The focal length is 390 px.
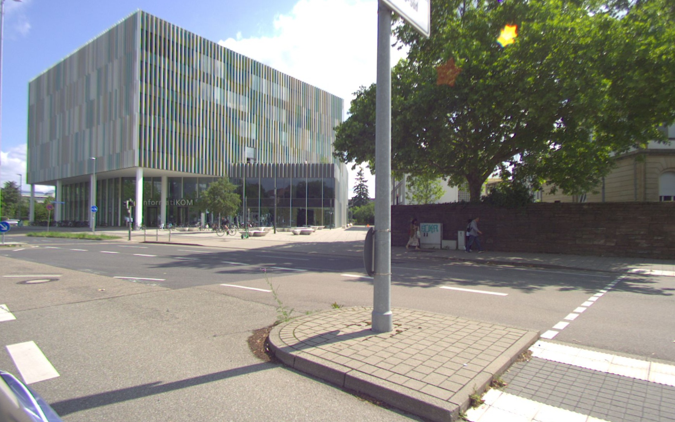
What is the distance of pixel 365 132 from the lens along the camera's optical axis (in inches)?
713

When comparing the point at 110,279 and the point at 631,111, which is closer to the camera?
the point at 110,279

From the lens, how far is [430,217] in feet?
68.9

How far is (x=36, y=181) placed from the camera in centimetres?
7322

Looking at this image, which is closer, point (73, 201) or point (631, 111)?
point (631, 111)

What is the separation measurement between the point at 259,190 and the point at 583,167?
48.8 meters

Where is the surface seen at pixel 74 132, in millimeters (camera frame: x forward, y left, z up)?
(62618, 42390, 12301)

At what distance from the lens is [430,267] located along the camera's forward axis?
13.1 m

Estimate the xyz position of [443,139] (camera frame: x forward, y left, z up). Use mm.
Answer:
(16109, -4441, 2881)

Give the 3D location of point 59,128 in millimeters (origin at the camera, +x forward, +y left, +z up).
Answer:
(66911, 47846, 13736)

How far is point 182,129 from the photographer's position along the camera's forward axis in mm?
55313

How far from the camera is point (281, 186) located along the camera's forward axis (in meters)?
60.9

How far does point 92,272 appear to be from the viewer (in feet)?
34.6

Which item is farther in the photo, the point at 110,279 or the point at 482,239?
the point at 482,239

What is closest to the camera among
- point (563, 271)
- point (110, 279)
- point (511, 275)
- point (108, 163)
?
point (110, 279)

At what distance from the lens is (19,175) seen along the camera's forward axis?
64.0 meters

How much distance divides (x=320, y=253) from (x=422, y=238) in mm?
5602

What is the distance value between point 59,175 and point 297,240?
193 ft

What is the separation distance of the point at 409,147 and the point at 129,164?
4689 cm

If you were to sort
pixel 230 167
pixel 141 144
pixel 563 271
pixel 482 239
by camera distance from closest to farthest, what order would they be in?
pixel 563 271 → pixel 482 239 → pixel 141 144 → pixel 230 167

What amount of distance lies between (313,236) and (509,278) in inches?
947

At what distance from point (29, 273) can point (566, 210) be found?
19938 mm

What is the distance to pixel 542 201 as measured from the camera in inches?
720
